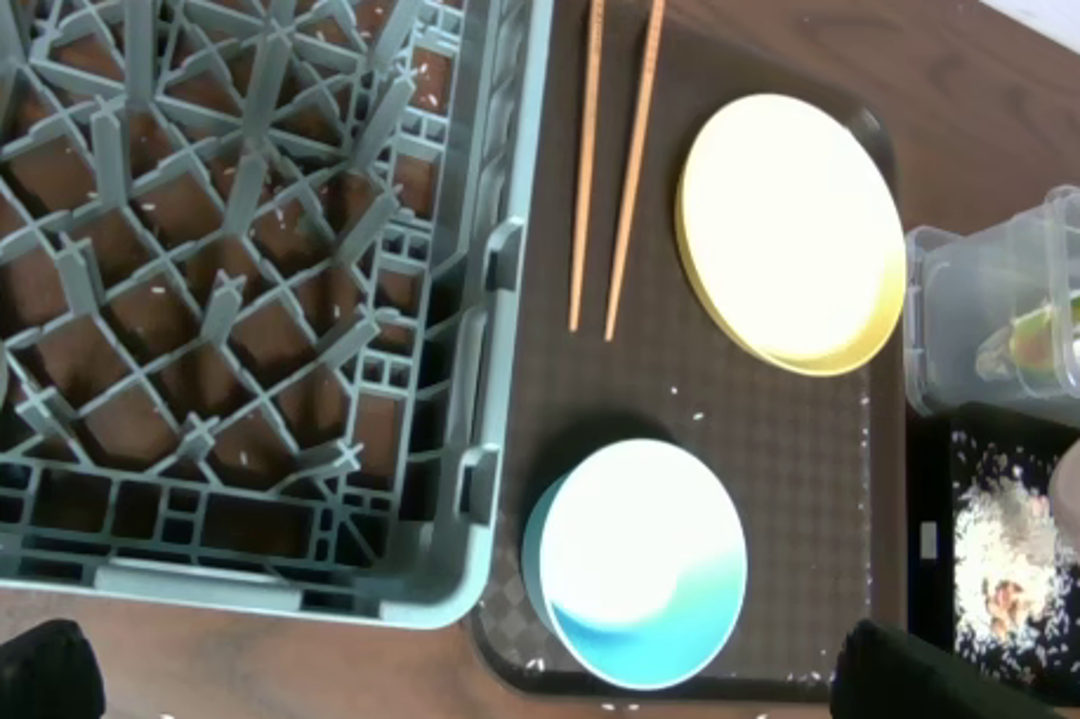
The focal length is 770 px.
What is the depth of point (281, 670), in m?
0.351
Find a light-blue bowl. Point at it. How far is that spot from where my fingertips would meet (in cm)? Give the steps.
Where the fingertips would meet: pixel (448, 663), depth ≈ 9.5 cm
Light-blue bowl: pixel (647, 654), depth ≈ 39.1 cm
Forward = object depth - fingertip depth = 39.1 - 9.5 = 29.6 cm
Right of the fingertips ≈ 9.9 cm
Down from the fingertips ≈ 10.0 cm
Total distance = √(forward² + right² + down²) = √(29.6² + 9.9² + 10.0²) = 32.8 cm
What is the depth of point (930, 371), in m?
0.527
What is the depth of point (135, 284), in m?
0.338
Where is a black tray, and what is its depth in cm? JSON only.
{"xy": [798, 439], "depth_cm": 48.0}
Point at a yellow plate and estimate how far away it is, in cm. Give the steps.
Pixel: (788, 222)
Edges: (719, 113), (862, 362)
Size in pixels = √((862 - 719)² + (362 - 113)²) = 287 px
Actual size ≈ 18.3 cm
Distance = focal length × actual size / size in pixels = 770 × 18.3 / 287 = 49.1 cm
